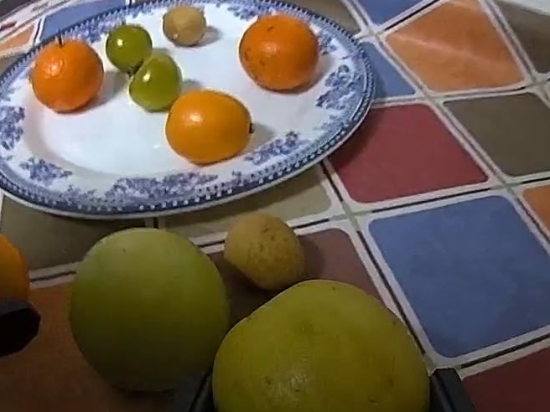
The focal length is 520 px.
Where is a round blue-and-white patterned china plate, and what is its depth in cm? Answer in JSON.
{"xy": [106, 158], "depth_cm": 22.5}
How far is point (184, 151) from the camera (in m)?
0.214
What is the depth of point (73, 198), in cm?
19.3
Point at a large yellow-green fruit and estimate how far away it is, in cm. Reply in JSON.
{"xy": [320, 392], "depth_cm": 9.6}
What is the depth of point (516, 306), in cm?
18.3
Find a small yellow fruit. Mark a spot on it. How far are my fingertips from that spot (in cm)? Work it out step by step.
Where the fingertips would meet: at (325, 382), depth ≈ 12.9 cm
Small yellow fruit: at (264, 249), depth ≈ 17.0 cm
Ahead = object depth - fingertip depth = 17.0 - 12.9 = 4.1 cm
Right of the fingertips ≈ -2.0 cm
Down from the fingertips ≈ -3.4 cm
Total distance = sqrt(ahead^2 + right^2 + down^2) = sqrt(4.1^2 + (-2.0)^2 + (-3.4)^2) = 5.7 cm
